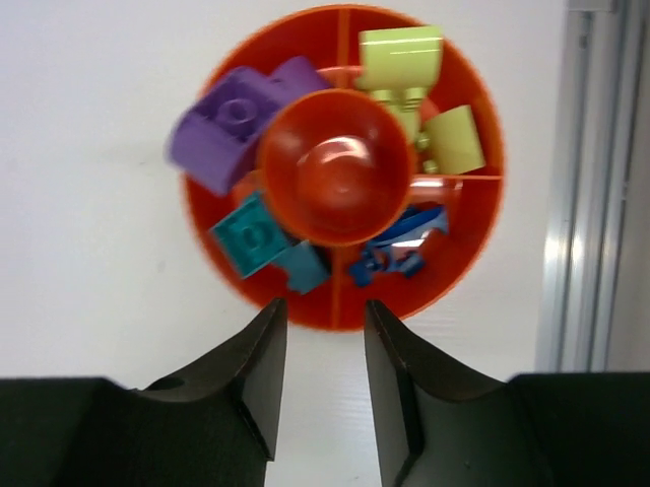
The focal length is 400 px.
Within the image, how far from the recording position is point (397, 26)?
0.175 m

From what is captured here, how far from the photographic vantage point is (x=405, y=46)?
0.165m

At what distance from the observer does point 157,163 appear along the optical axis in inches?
11.12

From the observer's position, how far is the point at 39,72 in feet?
0.925

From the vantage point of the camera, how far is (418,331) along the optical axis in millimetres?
281

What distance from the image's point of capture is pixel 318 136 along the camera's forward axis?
18.0 centimetres

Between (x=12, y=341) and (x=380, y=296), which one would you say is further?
(x=12, y=341)

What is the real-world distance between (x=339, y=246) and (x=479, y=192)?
0.085 meters

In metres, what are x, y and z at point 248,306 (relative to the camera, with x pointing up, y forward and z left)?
(-0.042, 0.288, 0.061)

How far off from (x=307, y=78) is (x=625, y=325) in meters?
0.281

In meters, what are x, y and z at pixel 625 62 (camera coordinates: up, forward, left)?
(0.130, 0.275, -0.204)

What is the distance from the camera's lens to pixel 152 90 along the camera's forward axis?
27.8 cm

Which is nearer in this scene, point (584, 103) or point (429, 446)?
point (429, 446)

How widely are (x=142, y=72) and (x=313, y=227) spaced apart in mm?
197

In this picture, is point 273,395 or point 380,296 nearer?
point 273,395

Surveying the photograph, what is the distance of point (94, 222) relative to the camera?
0.290 meters
